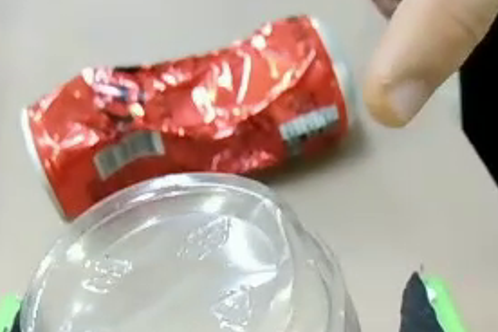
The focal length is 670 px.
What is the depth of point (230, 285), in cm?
12.4
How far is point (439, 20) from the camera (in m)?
0.127
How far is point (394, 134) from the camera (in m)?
0.269
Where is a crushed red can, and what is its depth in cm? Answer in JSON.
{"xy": [255, 105], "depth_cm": 24.6}
